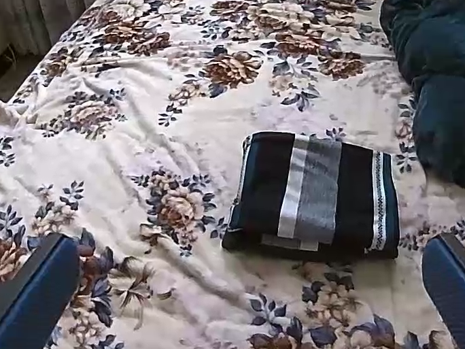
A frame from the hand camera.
> width of the folded striped garment at (x=315, y=194) less than 700 mm?
yep
> hey, quick one: which side does the folded striped garment at (x=315, y=194) need to scoot toward to be centred horizontally in the picture?
left
